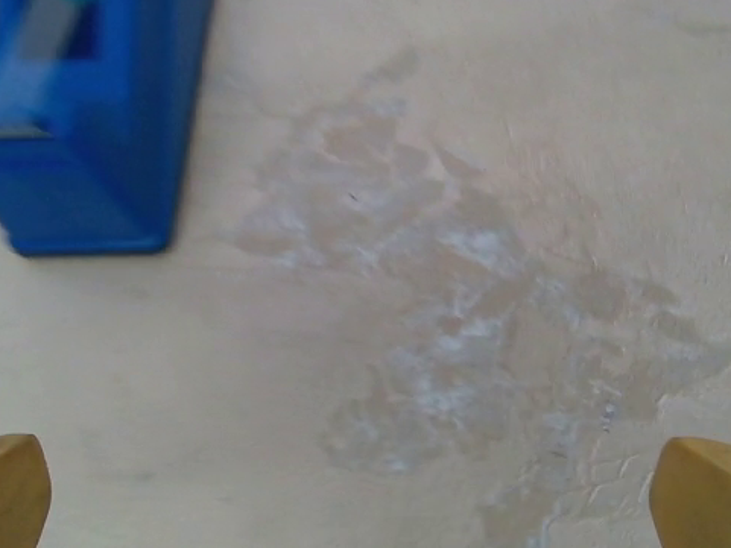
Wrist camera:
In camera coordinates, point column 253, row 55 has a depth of 26.0 centimetres.
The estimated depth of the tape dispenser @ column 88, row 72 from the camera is 19.1 centimetres.
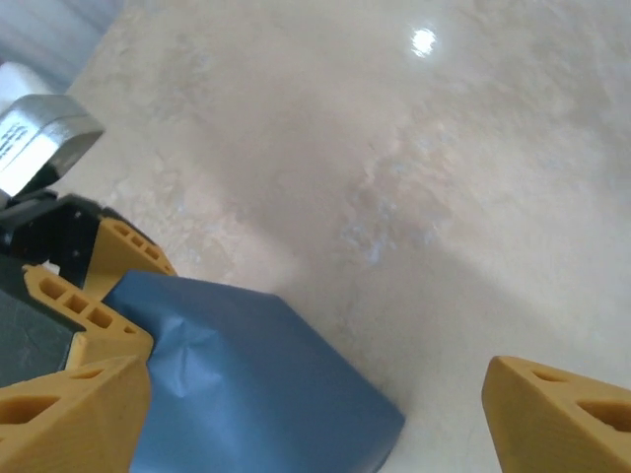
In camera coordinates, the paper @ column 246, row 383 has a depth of 17.4 centimetres.
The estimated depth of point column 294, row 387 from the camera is 19.6 centimetres.
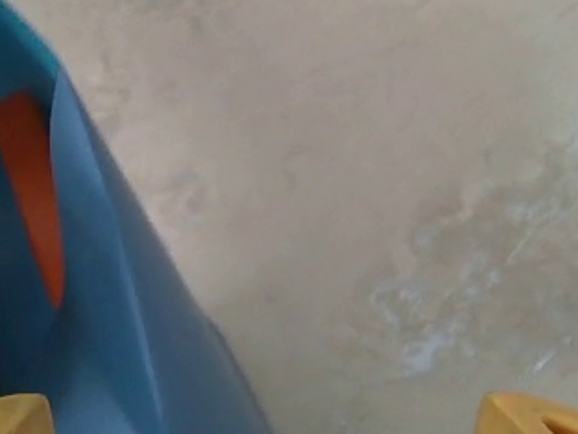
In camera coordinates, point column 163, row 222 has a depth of 36.4 centimetres.
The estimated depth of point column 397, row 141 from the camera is 34.4 centimetres.
